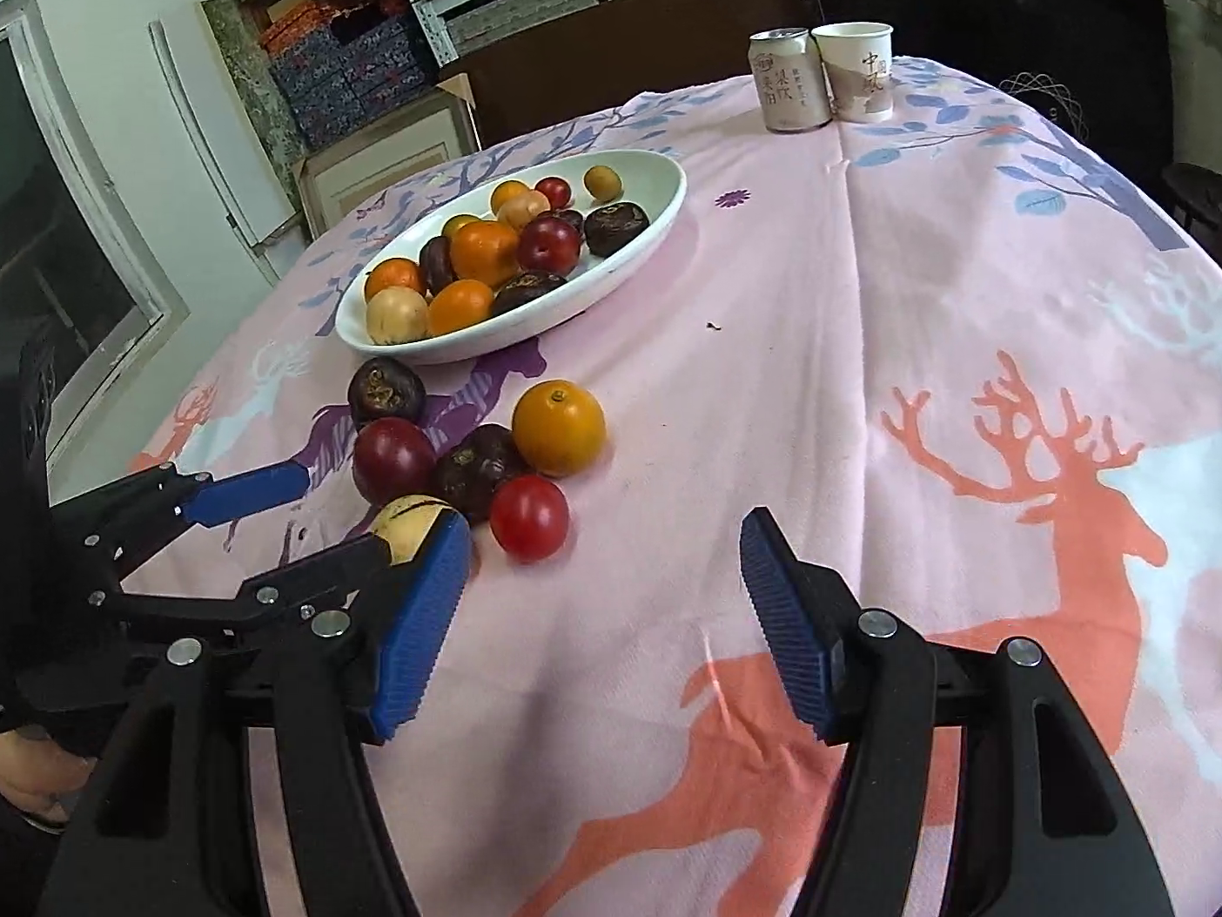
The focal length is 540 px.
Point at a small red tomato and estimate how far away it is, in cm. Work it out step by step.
Location: (528, 515)
Endpoints: (510, 479), (549, 557)
Size in the image = √((549 − 510)² + (557 − 479)²) = 87 px
Actual size ≈ 3.1 cm
Distance from the camera = focal length × actual size / size in the image = 540 × 3.1 / 87 = 19.2 cm
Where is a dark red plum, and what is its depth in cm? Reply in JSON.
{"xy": [392, 459], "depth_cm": 21.2}
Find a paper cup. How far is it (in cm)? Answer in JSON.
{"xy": [856, 72], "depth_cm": 36.1}
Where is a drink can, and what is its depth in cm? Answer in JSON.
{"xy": [788, 79], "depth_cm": 38.8}
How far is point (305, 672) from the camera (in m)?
0.060
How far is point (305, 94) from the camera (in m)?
1.324
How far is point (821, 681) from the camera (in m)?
0.067
